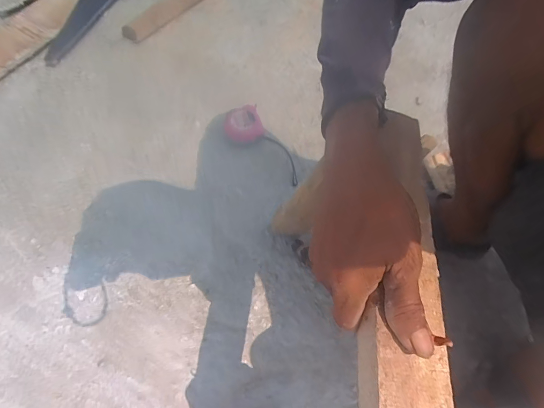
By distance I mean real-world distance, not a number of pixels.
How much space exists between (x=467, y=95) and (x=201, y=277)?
442 mm

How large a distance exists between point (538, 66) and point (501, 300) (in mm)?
472

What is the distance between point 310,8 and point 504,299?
97.1 centimetres

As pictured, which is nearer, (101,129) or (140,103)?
(101,129)

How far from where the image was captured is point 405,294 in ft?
0.663

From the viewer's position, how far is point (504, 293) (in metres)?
0.550

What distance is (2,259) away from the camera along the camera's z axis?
0.535 meters

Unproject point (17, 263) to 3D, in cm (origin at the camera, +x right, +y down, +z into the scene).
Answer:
(-42.9, 10.1, 53.3)

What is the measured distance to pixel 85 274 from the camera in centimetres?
52.5

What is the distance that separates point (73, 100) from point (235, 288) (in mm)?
566

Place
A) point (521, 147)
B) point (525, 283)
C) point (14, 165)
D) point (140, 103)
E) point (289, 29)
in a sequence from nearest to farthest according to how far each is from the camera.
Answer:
point (521, 147) < point (525, 283) < point (14, 165) < point (140, 103) < point (289, 29)

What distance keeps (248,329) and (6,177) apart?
0.543 meters

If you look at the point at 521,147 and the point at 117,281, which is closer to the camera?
the point at 521,147

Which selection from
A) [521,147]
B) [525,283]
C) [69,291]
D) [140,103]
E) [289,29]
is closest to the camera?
[521,147]

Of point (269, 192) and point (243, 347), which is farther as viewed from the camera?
point (269, 192)

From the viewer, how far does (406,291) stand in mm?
202

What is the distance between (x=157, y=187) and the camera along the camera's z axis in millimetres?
612

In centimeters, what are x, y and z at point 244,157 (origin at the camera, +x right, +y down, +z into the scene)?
(-5.6, -9.5, 64.9)

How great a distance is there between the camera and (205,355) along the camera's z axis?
47.6cm

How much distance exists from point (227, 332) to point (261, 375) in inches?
3.20

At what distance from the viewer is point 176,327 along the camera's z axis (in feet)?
1.619

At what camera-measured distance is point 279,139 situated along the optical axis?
0.681 metres

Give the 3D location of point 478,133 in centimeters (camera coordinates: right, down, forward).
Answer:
(19.4, -6.6, 29.7)
